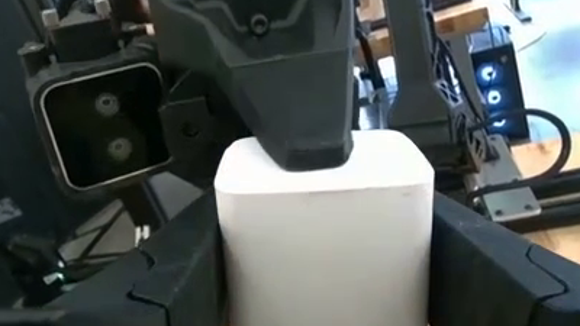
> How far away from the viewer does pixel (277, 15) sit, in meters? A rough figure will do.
about 0.13 meters
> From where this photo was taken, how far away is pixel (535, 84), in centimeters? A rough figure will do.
about 255 centimeters
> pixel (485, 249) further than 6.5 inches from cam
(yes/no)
no
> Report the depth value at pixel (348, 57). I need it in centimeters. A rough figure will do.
about 11 centimeters
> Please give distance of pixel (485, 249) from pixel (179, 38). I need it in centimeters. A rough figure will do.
about 9 centimeters
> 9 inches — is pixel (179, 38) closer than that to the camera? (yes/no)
yes
